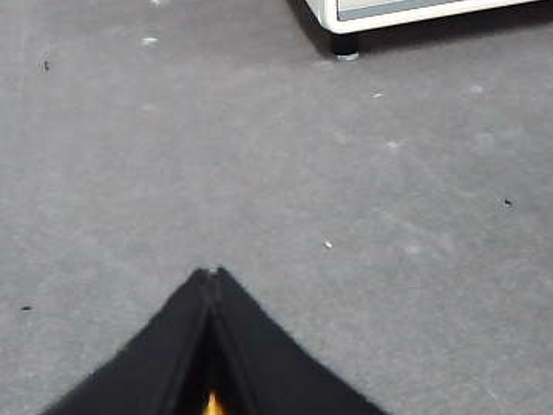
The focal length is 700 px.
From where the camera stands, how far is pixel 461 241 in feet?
1.013

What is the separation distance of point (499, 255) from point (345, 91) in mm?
155

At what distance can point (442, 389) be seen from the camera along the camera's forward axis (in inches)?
9.90

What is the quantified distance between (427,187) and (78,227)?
0.168 m

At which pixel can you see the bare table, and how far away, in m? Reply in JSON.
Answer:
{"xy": [14, 167], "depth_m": 0.381}

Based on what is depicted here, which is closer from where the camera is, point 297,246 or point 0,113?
point 297,246

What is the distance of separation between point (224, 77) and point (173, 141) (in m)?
0.076

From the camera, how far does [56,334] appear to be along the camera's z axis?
0.281m

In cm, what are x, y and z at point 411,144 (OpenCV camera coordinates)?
(6.9, -3.3, 36.9)

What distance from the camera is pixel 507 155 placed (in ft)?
1.165

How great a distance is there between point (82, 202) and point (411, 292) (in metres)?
0.167

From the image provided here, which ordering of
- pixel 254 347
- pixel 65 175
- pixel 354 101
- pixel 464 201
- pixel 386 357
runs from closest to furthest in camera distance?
pixel 254 347 < pixel 386 357 < pixel 464 201 < pixel 65 175 < pixel 354 101

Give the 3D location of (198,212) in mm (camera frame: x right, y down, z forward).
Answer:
(-38, 2, 338)

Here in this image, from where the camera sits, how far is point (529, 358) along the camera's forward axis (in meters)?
0.259

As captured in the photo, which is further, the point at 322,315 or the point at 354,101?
the point at 354,101

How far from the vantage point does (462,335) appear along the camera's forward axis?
269 millimetres

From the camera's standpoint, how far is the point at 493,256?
300 mm

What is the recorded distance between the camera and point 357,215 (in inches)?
12.87
